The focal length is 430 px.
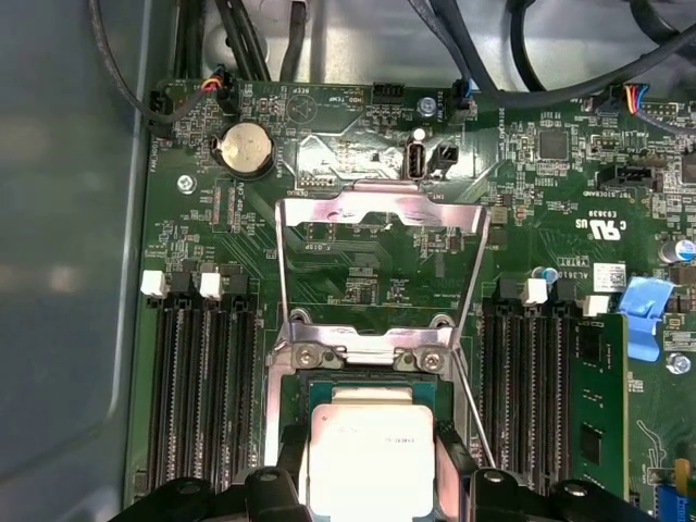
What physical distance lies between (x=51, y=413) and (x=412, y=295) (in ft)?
0.405

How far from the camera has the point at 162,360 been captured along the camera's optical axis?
162 millimetres

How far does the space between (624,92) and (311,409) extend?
0.533 feet

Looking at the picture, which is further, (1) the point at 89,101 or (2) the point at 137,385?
(2) the point at 137,385

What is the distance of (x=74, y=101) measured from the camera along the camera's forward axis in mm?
128

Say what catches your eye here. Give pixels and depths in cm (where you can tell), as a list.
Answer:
- motherboard [544, 208]: 17.1 cm
- cpu cover [381, 210]

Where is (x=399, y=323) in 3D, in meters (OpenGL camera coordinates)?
(0.021, -0.022, -0.166)

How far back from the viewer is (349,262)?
169mm

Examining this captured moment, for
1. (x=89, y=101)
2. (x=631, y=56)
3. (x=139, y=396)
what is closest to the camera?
(x=89, y=101)

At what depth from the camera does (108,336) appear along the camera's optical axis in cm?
15.1

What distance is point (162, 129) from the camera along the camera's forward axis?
16.9cm

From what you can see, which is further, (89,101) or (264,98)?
(264,98)

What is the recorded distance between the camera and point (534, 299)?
0.492ft

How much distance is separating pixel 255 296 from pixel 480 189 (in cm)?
9.8

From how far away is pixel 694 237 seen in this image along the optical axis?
171mm

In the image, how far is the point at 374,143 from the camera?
0.173 m

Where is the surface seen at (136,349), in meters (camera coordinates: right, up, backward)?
(-0.079, -0.032, -0.163)

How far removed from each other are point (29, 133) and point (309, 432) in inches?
4.77
